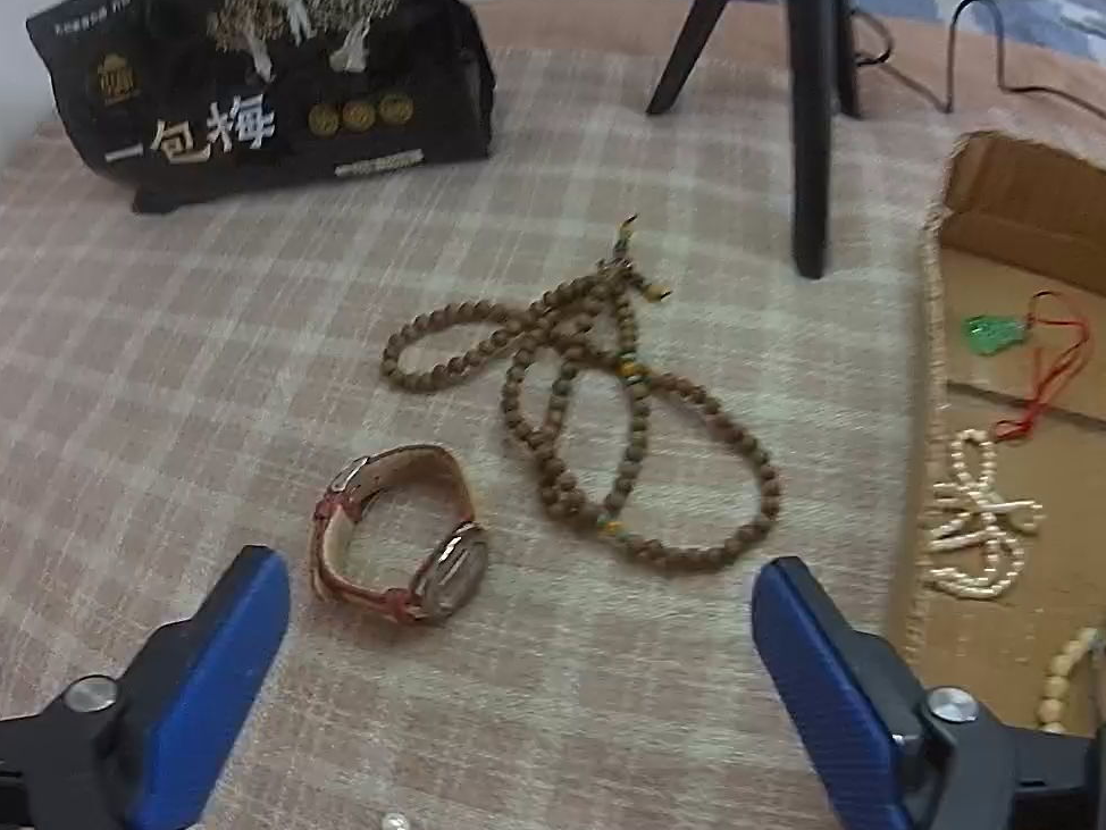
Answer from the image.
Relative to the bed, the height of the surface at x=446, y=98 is 4.2 centimetres.
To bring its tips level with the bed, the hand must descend 9.3 centimetres.
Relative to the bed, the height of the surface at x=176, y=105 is 6.4 centimetres.
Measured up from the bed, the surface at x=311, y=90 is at 5.5 centimetres.
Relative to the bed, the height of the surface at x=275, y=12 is 10.1 centimetres.
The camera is 21.8 centimetres above the bed.
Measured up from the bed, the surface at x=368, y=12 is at 9.0 centimetres.
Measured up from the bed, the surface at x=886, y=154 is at 0.0 centimetres.
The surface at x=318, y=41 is 8.0 centimetres above the bed.
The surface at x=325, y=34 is 8.3 centimetres above the bed.
